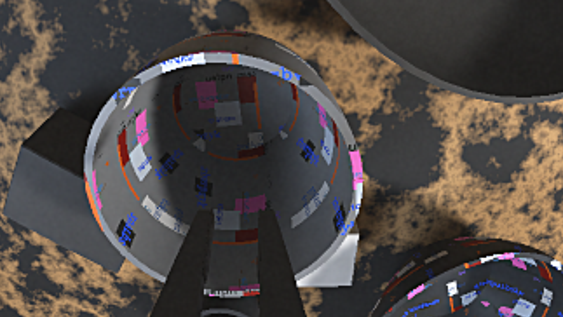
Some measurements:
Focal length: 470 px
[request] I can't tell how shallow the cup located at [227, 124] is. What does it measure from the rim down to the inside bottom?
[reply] approx. 9.6 cm
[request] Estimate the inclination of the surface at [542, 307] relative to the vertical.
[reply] approx. 26 degrees
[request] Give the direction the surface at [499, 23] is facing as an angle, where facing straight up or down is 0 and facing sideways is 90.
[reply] approx. 38 degrees
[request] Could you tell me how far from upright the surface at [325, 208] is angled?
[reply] approx. 3 degrees
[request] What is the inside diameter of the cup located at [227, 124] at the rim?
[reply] approx. 9.2 cm
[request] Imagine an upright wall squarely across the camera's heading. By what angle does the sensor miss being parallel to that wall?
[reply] approx. 63 degrees
